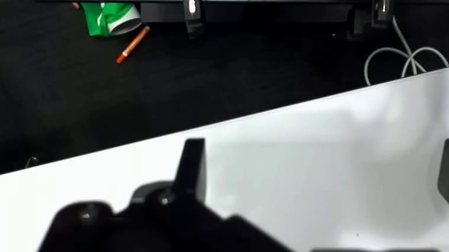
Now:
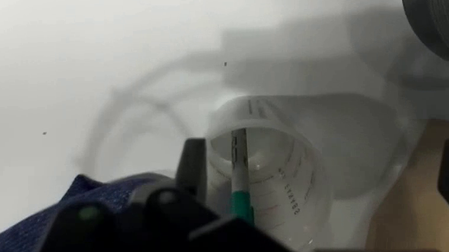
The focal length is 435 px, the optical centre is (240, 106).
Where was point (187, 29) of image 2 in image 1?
[331, 213]
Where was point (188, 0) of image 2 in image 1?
[330, 196]
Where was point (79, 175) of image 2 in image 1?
out of view
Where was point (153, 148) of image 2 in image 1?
out of view
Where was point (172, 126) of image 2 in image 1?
out of view
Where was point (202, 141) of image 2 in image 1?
on the gripper
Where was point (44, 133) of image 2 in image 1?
out of view
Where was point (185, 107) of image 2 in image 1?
out of view
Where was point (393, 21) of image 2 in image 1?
out of view
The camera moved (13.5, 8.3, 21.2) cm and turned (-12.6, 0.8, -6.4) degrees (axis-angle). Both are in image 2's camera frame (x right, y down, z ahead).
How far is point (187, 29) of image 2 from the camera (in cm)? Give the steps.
Same point in image 1: (331, 213)
Lens distortion: small
Without the rotation = (331, 213) rotated by (12.6, -0.8, 6.4) degrees = (315, 124)
Disparity in x = 315 - 187 = 128 px
Pixels from centre = 315 - 240 = 75 px
Depth = (focal length · move right - pixels from centre · move ahead) / disparity = (435 · 13.5 - 75 · 21.2) / 128 = (5872.5 - 1590) / 128 = 4282.5 / 128 = 33.5 cm
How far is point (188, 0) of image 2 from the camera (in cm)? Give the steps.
Same point in image 1: (330, 196)
Lens distortion: small
Without the rotation = (330, 196) rotated by (12.6, -0.8, 6.4) degrees = (317, 108)
Disparity in x = 317 - 188 = 129 px
Pixels from centre = 317 - 240 = 77 px
Depth = (focal length · move right - pixels from centre · move ahead) / disparity = (435 · 13.5 - 77 · 21.2) / 129 = (5872.5 - 1632.4) / 129 = 4240.1 / 129 = 32.9 cm
